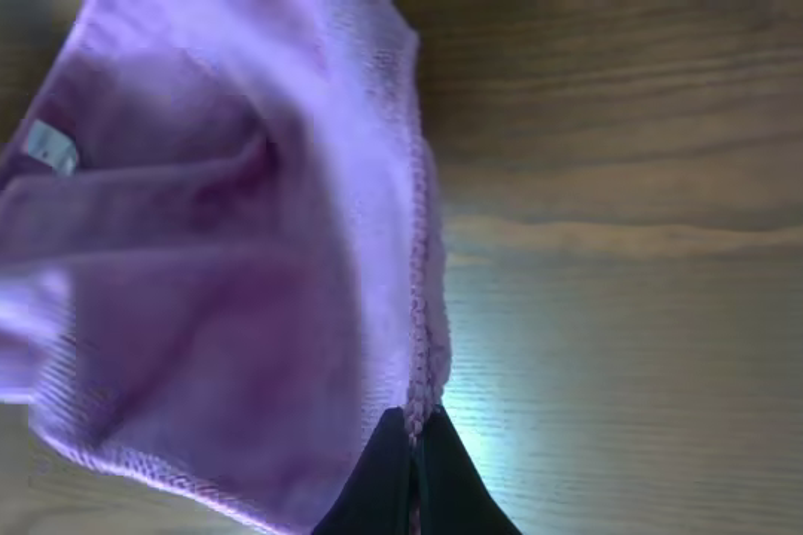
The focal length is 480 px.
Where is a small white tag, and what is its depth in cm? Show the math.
Location: (43, 144)
Opposite edges: (29, 134), (76, 162)
Apparent span = sqrt((76 - 29)**2 + (162 - 134)**2) = 55 px
True span ~ 2.9 cm
Depth = focal length * true span / apparent span = 480 * 2.9 / 55 = 25.3 cm
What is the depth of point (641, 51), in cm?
20.6
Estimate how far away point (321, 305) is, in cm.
24.9
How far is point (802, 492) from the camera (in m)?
0.24
